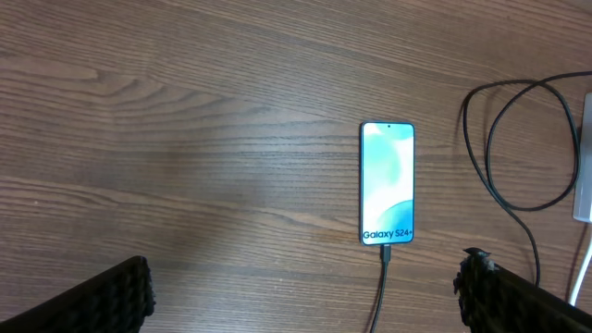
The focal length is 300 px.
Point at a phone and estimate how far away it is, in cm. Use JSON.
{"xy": [387, 138], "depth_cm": 38.7}
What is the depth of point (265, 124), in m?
0.359
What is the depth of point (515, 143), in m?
0.447
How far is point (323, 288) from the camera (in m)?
0.379
